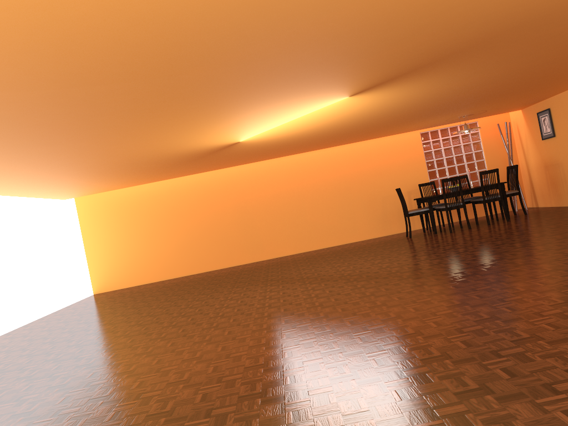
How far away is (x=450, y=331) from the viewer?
2.56m

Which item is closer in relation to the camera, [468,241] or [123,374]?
[123,374]

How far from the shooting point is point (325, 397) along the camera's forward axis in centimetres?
201

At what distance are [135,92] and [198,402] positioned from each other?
6.41 feet

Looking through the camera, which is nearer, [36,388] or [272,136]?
[36,388]

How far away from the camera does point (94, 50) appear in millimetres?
2355

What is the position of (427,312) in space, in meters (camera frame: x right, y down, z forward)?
(0.88, 0.61, 3.03)

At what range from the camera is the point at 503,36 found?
355cm

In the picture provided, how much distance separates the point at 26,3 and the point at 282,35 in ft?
4.17

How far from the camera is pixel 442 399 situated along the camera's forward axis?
179 cm

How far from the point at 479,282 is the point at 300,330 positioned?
4.56 ft

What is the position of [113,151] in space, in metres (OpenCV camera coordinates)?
(-1.72, -0.62, 4.97)

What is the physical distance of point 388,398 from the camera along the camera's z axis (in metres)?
1.88

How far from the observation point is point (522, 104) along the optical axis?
25.5 feet

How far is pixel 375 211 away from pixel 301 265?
2.54 meters

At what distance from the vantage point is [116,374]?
3026mm

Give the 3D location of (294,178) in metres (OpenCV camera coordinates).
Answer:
(0.18, -0.62, 8.86)

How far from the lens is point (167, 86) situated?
314 cm

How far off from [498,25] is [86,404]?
338 centimetres

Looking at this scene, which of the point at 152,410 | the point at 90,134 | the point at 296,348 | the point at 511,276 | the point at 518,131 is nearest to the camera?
the point at 152,410

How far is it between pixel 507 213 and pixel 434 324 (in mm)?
5445

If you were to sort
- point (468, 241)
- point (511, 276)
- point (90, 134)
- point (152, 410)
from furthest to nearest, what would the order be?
1. point (468, 241)
2. point (90, 134)
3. point (511, 276)
4. point (152, 410)

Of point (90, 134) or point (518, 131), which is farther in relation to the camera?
point (518, 131)
